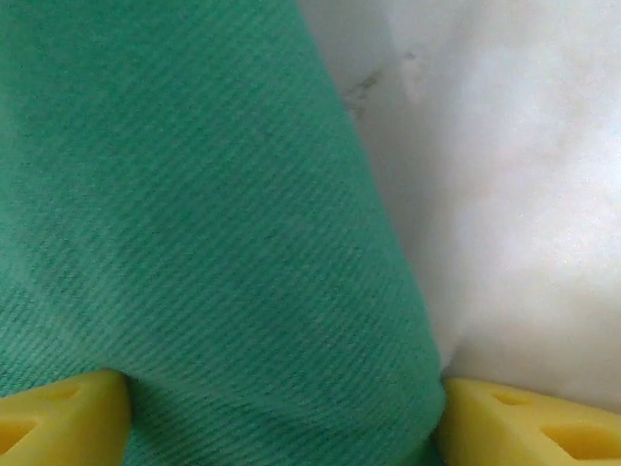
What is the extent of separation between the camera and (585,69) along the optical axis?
0.07 metres

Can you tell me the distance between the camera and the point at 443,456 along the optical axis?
0.10 metres

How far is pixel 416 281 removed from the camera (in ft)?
0.29

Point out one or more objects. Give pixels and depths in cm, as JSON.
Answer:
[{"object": "long pants", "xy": [177, 200], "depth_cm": 7.2}]

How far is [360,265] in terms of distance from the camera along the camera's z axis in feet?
0.25

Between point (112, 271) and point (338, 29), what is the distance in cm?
5.7

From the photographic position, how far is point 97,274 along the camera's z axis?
0.255 ft

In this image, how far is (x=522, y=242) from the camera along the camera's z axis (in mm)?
78

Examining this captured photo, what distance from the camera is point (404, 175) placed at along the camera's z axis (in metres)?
0.08

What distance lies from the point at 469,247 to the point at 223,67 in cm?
5.1

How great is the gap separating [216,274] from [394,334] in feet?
0.10

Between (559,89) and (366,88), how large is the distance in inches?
1.19

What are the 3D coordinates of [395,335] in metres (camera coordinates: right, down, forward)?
(0.014, 0.017, 0.077)

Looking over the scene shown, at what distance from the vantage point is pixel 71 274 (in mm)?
80

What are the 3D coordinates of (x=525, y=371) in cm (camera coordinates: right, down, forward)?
(3.9, 2.5, 8.5)
